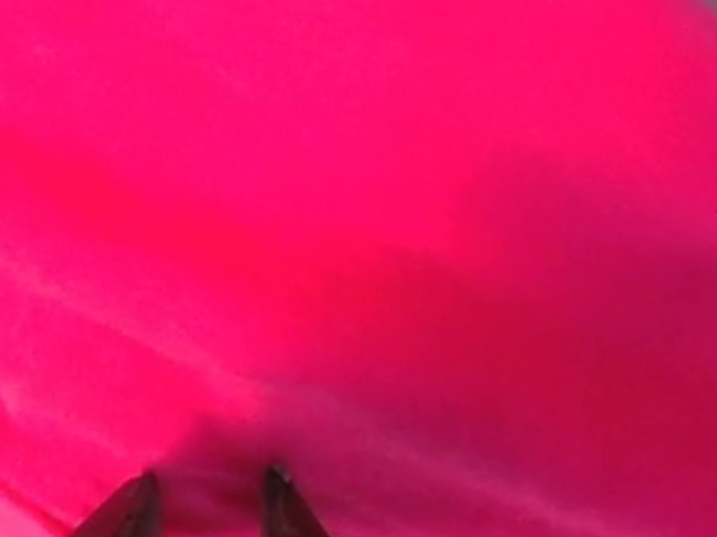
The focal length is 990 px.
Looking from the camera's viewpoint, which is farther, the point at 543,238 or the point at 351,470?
the point at 351,470

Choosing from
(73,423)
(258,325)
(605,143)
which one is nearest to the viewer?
(605,143)

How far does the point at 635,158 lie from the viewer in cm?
11.2

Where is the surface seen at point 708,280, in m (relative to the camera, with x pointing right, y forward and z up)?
(0.040, 0.118, -0.002)

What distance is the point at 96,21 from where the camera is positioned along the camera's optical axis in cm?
12.0

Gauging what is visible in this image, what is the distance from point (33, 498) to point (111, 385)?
42 mm

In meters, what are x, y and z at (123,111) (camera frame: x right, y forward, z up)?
(-0.030, 0.125, 0.020)

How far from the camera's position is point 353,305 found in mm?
129

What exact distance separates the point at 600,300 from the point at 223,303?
0.049 m

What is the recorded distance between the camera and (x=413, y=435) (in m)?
0.133

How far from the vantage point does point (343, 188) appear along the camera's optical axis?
12.2 cm

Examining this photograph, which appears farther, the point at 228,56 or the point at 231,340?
the point at 231,340

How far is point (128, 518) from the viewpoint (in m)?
0.124

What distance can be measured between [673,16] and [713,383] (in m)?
0.045

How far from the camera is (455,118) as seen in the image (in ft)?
0.375

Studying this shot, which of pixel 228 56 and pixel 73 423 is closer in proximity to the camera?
pixel 228 56

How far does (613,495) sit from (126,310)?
72mm

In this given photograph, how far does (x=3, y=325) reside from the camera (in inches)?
5.89

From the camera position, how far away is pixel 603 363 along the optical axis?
12.5cm

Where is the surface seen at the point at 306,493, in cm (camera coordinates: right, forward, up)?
(-0.8, 15.0, -3.5)

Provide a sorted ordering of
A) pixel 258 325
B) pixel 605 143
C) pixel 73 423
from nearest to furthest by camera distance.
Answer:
pixel 605 143, pixel 258 325, pixel 73 423
